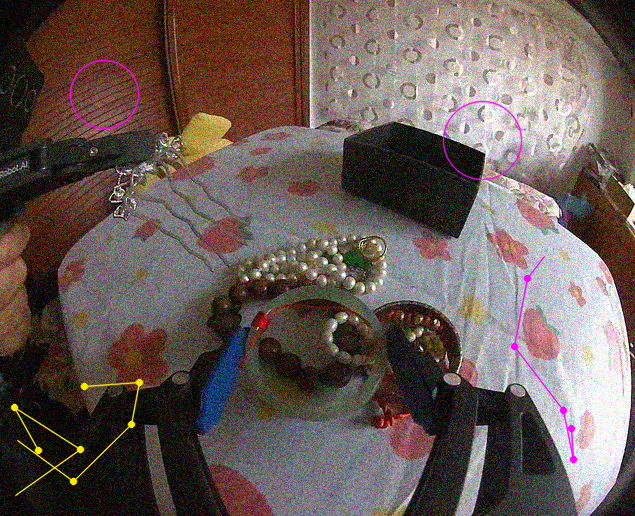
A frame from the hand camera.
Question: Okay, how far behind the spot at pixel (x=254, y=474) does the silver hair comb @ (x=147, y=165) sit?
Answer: 1.0 inches

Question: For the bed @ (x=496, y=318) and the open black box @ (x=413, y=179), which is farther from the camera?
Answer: The open black box

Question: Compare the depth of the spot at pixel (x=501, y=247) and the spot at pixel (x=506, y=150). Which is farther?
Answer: The spot at pixel (x=506, y=150)

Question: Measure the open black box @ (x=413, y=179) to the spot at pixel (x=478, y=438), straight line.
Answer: 7.6 inches

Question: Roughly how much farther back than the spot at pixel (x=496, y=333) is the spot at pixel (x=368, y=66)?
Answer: 51.3 inches

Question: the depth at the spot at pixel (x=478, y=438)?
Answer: 3.4 inches

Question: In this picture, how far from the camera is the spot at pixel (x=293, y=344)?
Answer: 5.2 inches

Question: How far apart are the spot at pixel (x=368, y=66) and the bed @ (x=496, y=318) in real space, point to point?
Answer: 83.4 inches

